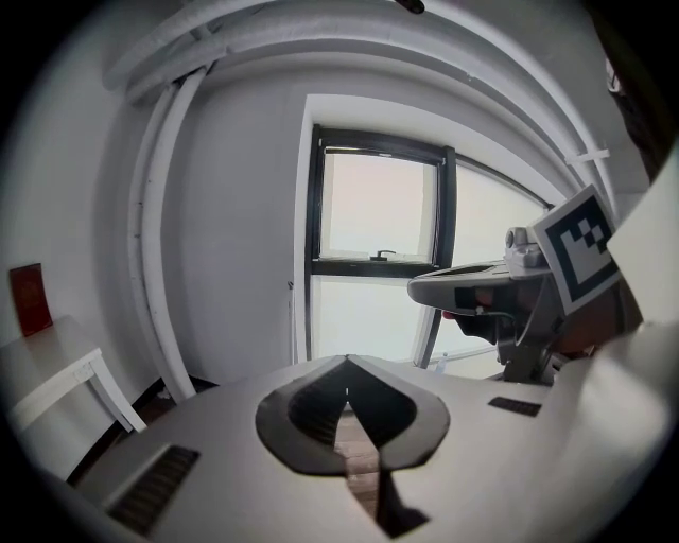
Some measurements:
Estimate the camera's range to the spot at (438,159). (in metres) approximately 0.849 metres
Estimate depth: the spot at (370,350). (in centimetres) approximately 116.2 centimetres
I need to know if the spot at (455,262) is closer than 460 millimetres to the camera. no
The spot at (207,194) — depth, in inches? approximately 24.0 inches
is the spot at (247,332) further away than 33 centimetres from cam yes
